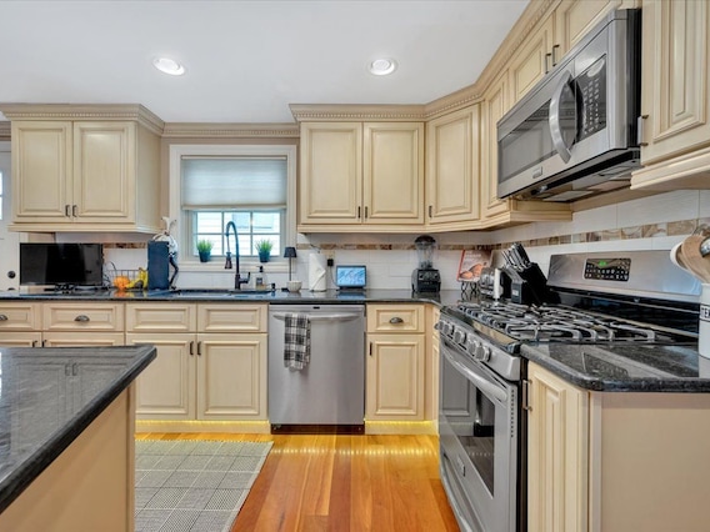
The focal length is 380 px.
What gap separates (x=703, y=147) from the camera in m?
0.93

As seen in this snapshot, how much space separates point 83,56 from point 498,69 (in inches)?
92.6

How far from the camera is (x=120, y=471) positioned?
923 mm

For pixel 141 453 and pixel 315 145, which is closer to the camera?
pixel 141 453

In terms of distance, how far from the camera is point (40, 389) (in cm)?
74

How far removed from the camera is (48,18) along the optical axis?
5.92 feet

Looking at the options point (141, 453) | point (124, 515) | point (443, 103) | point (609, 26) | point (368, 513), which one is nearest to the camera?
point (124, 515)

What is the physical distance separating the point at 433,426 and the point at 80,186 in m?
3.05

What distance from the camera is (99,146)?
2768 millimetres

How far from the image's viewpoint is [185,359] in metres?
2.47

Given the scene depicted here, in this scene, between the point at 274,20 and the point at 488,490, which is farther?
the point at 274,20

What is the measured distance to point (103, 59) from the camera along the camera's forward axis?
215cm

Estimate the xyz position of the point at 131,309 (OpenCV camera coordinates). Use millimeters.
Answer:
(-1466, 284, 2466)

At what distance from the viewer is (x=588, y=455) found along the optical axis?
0.87m

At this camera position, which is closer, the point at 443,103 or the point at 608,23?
the point at 608,23

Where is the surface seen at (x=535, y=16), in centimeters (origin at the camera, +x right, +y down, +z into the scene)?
(82, -113, 172)

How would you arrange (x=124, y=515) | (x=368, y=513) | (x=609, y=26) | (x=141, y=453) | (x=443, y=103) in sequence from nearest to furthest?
(x=124, y=515), (x=609, y=26), (x=368, y=513), (x=141, y=453), (x=443, y=103)

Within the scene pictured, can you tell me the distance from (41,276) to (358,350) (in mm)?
2495

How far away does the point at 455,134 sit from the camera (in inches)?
103

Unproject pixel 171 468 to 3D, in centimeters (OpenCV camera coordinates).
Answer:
(-101, 112, 207)

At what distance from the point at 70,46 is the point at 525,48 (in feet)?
7.80

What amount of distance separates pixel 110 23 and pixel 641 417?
2587 millimetres

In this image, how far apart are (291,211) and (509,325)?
7.26 feet
